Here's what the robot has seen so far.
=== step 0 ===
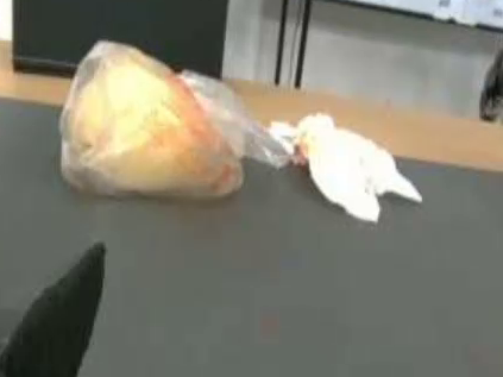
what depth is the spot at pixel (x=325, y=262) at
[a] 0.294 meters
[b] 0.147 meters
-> a
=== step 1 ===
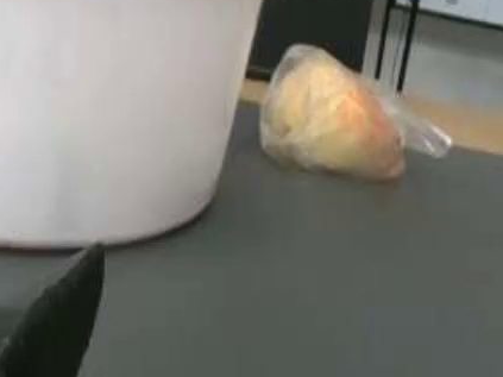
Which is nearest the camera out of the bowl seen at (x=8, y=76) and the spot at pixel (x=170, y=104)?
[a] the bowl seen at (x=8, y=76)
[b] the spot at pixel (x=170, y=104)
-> a
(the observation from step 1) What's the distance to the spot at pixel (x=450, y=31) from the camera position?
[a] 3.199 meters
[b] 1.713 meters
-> a
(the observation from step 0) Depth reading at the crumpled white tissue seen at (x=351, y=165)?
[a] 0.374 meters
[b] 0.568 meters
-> a
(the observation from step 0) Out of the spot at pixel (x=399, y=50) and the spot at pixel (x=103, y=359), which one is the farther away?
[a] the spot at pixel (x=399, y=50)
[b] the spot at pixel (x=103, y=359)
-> a
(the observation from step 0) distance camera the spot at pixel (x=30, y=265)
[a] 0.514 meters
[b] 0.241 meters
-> b
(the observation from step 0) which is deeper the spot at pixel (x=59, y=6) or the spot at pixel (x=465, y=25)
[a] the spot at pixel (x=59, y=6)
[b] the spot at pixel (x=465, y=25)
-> b
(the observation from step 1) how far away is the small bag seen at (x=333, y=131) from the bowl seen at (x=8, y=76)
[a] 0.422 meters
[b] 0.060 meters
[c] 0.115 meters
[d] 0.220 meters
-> d
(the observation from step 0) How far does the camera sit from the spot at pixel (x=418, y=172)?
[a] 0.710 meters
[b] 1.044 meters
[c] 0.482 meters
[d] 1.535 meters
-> c
